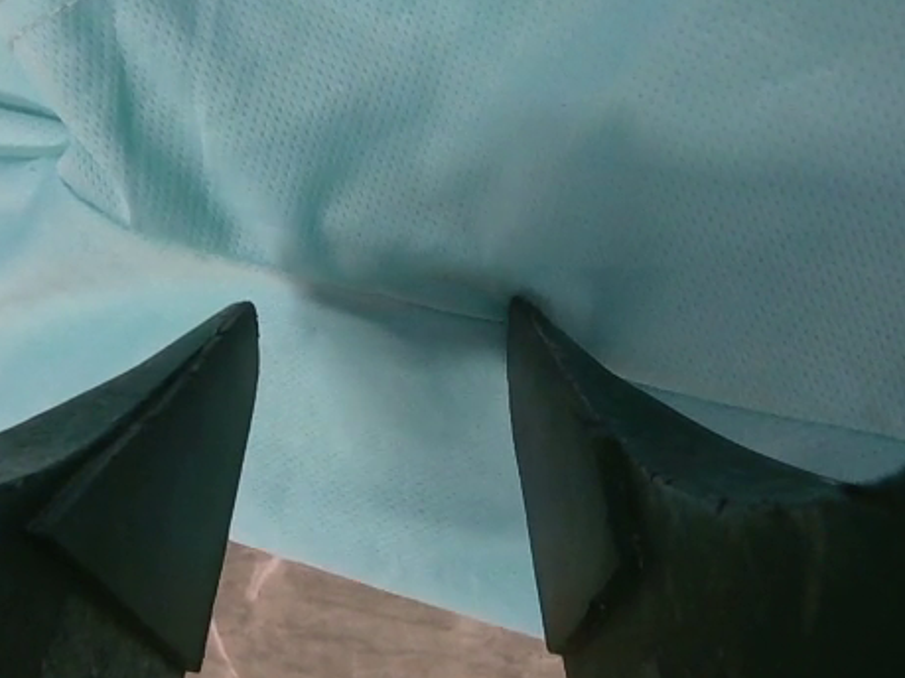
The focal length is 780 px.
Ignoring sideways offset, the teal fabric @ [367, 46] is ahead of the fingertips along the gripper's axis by 3 cm.
